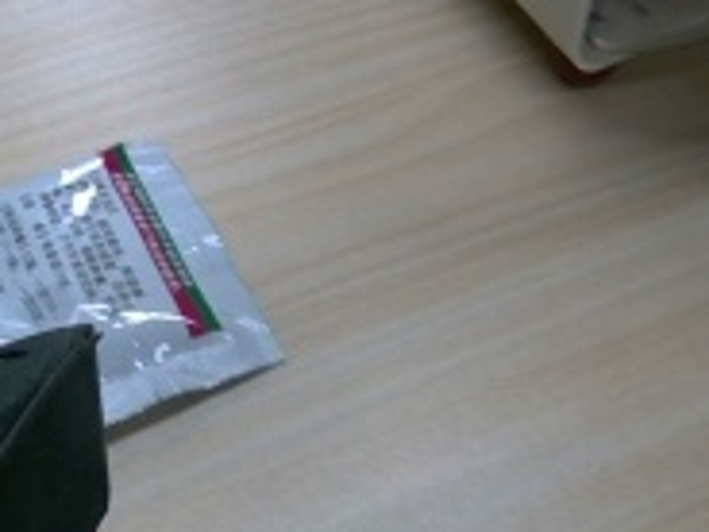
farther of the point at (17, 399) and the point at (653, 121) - The point at (653, 121)
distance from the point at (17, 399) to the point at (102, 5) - 7.4 inches
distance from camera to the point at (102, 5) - 9.4 inches
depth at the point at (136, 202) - 7.5 inches
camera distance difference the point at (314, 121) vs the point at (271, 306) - 1.3 inches
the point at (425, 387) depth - 6.7 inches
